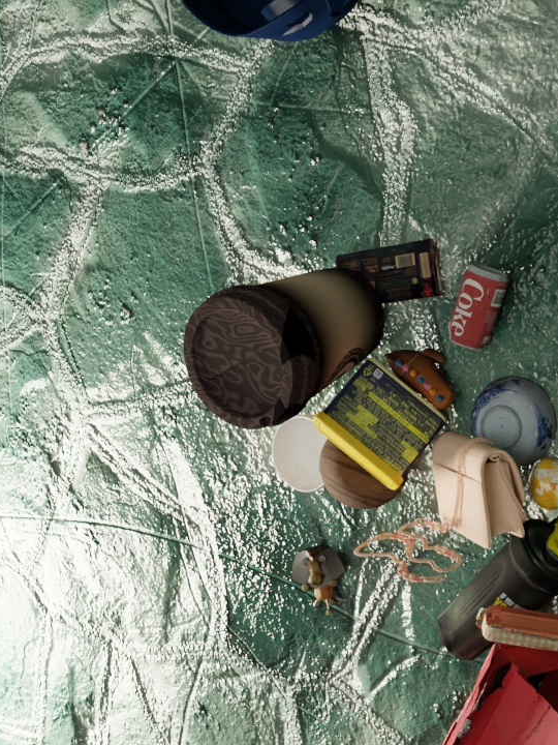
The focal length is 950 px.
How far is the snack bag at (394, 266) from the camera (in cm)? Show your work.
Endpoints: (336, 267), (437, 247)
True span ≈ 13.5 cm
Span in pixels = √((437 - 336)² + (267 - 247)²) = 103 px
Depth = focal length · true span / span in pixels = 950 · 13.5 / 103 = 124.5 cm
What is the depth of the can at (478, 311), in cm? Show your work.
Endpoints: (490, 267), (465, 346)
True span ≈ 10.2 cm
Span in pixels = √((490 - 465)² + (346 - 267)²) = 83 px
Depth = focal length · true span / span in pixels = 950 · 10.2 / 83 = 116.7 cm
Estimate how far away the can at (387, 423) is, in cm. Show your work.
Endpoints: (339, 391), (418, 456)
True span ≈ 12.9 cm
Span in pixels = √((418 - 339)² + (456 - 391)²) = 102 px
Depth = focal length · true span / span in pixels = 950 · 12.9 / 102 = 120.1 cm
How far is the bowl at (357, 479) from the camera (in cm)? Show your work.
Endpoints: (322, 448), (392, 499)
True span ≈ 11.3 cm
Span in pixels = √((392 - 322)² + (499 - 448)²) = 87 px
Depth = focal length · true span / span in pixels = 950 · 11.3 / 87 = 123.4 cm
